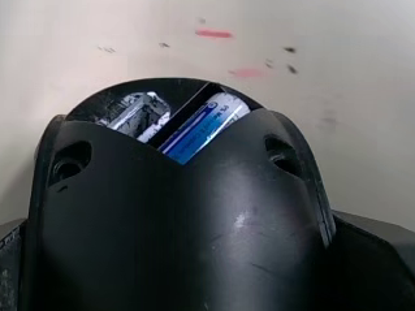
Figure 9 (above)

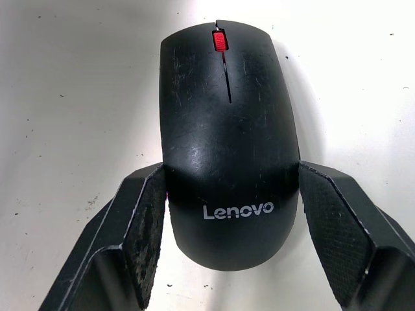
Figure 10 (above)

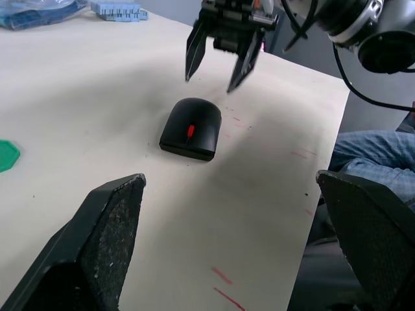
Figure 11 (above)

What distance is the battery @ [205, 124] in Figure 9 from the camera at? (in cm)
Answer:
Maybe 10.5 cm.
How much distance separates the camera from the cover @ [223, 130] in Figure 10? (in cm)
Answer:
9.9 cm or so.
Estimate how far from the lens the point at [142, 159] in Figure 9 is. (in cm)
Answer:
9.5 cm, roughly.
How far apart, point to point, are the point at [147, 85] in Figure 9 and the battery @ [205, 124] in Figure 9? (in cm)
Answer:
It comes to 1.9 cm.
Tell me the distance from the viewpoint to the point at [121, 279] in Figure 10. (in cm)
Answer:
Approximately 6.2 cm.
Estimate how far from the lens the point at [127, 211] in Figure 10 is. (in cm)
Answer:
The camera is 6.6 cm from the point at [127, 211] in Figure 10.
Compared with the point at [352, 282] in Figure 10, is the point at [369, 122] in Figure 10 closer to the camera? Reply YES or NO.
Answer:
NO
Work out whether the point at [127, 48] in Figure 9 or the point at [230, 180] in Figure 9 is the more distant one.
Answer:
It's the point at [127, 48] in Figure 9.
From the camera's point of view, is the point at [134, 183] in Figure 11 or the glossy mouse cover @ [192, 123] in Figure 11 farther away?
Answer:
The glossy mouse cover @ [192, 123] in Figure 11, I'd say.
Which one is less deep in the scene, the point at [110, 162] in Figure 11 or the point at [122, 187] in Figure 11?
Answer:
That's the point at [122, 187] in Figure 11.
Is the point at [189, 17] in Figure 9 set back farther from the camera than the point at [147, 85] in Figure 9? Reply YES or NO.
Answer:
YES
